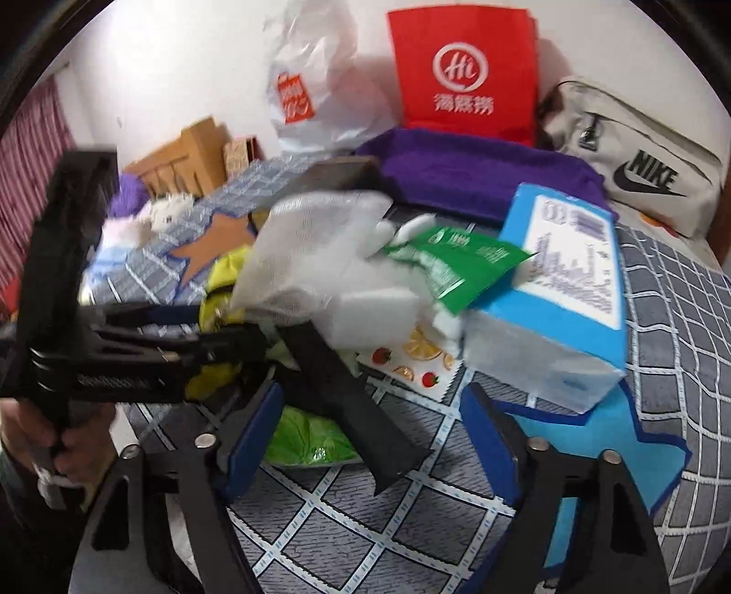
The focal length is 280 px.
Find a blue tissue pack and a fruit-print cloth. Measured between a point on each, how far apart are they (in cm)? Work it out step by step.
Blue tissue pack: at (557, 292), depth ≈ 11.8 cm
Fruit-print cloth: at (421, 360), depth ≈ 16.4 cm
Gap across the image ≈ 7.4 cm
Depth gap = 16.4 - 11.8 = 4.6 cm
Straight-line distance = sqrt(gap across the image^2 + depth gap^2) = sqrt(7.4^2 + 4.6^2) = 8.7 cm
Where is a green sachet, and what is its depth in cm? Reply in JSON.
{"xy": [457, 270], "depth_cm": 13.8}
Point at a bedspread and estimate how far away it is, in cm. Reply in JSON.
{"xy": [365, 525], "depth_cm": 11.0}
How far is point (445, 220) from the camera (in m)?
0.26
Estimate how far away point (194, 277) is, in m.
0.27
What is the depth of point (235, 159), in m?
0.76
